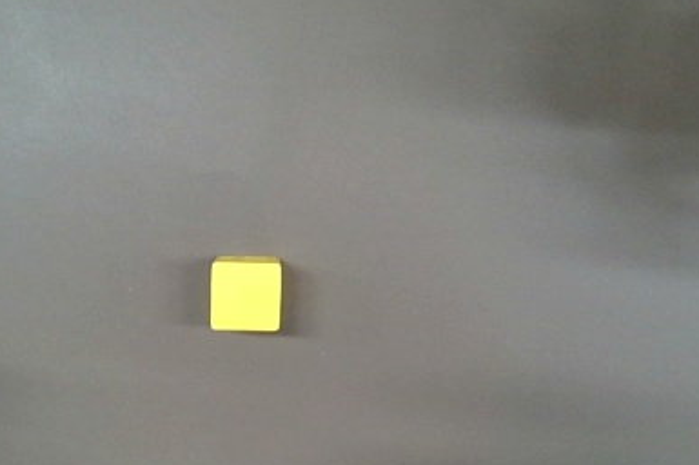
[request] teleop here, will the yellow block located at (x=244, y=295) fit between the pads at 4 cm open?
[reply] No
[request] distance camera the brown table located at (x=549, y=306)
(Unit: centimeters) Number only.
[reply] 53.9
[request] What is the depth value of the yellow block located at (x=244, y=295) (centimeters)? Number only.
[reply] 49.6
